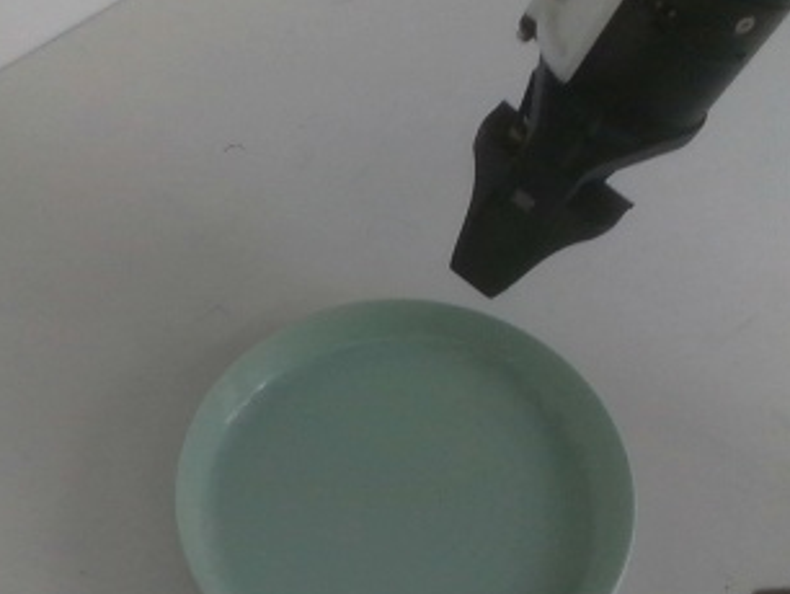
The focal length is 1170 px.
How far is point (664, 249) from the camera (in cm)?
60.1
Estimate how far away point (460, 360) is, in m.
0.55
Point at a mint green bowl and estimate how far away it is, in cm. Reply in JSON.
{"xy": [409, 499], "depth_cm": 51.4}
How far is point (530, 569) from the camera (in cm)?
49.0
